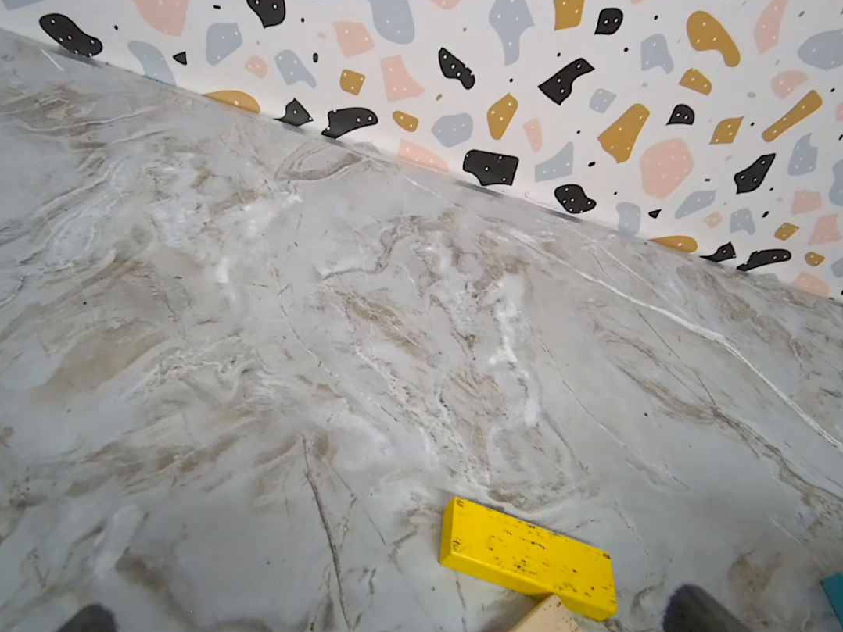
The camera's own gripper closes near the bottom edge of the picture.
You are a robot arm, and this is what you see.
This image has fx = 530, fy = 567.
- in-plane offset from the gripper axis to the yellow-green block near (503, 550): Right by 6.5 centimeters; down by 12.0 centimeters.
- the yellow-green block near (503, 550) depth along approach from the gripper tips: 12.4 centimeters.
